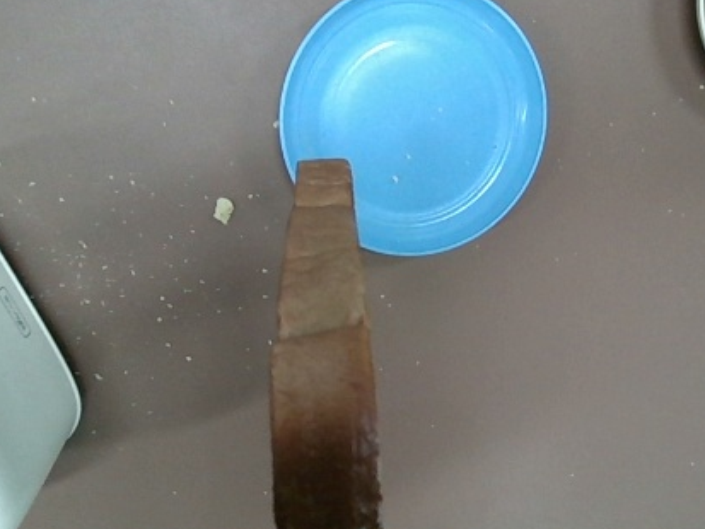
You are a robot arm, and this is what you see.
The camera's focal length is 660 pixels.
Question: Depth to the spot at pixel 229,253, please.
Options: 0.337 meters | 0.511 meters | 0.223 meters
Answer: 0.511 meters

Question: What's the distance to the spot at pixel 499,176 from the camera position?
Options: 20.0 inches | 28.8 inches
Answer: 20.0 inches

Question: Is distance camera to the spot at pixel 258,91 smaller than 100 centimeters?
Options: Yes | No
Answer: Yes

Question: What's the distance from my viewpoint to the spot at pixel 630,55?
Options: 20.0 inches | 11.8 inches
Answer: 20.0 inches

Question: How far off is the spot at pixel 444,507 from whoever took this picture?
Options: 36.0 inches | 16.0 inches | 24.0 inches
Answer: 24.0 inches

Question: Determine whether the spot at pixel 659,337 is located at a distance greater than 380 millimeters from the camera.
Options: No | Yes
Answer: Yes

